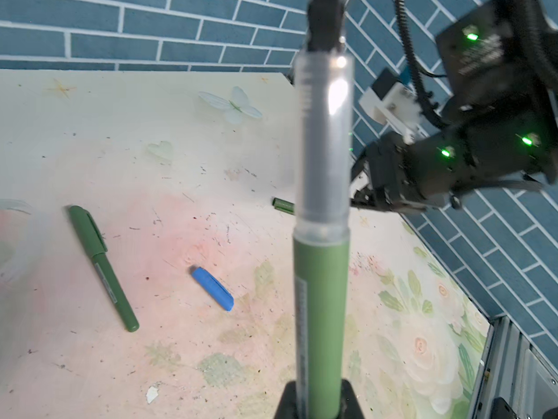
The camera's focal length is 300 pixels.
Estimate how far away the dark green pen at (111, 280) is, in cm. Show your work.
Physical size: about 14.2 cm
Edge pixels: (74, 205), (136, 329)
Size in the image = sqrt((136 - 74)^2 + (329 - 205)^2) = 139 px
Distance from the camera = focal length * physical size / size in the image = 300 * 14.2 / 139 = 30.6 cm
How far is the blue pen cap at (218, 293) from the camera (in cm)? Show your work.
Physical size: about 5.8 cm
Edge pixels: (196, 269), (232, 307)
Size in the image = sqrt((232 - 196)^2 + (307 - 269)^2) = 52 px
Distance from the camera = focal length * physical size / size in the image = 300 * 5.8 / 52 = 33.5 cm
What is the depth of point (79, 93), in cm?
39.9
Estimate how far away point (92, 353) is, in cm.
26.6
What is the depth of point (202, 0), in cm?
47.0
